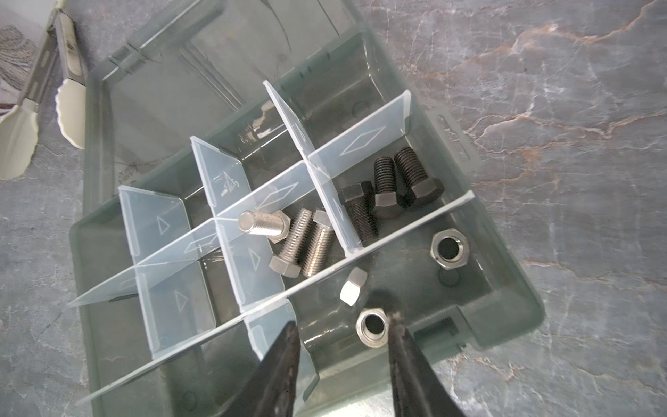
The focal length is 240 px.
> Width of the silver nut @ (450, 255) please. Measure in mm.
25 millimetres, roughly.
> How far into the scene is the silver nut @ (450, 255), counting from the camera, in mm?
I'd estimate 164 millimetres.
